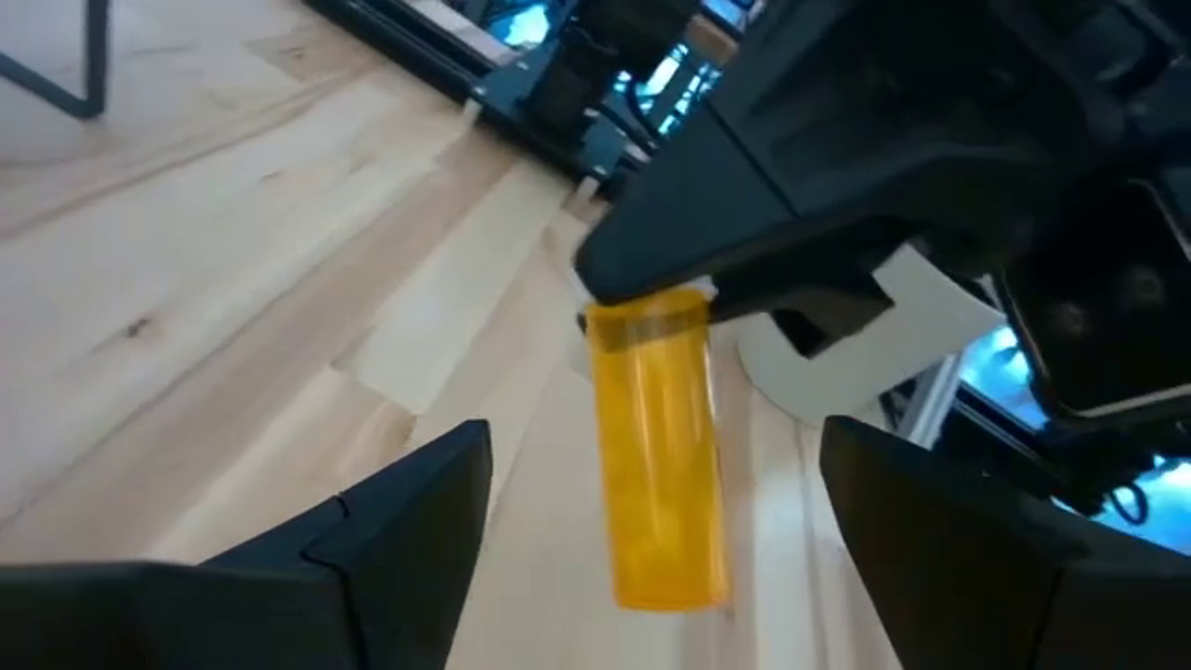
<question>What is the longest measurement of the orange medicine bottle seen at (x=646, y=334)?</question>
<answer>5.4 centimetres</answer>
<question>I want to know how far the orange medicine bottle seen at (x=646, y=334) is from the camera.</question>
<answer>10.7 centimetres</answer>
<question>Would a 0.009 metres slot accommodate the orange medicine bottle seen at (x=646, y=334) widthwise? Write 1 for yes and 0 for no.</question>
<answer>0</answer>
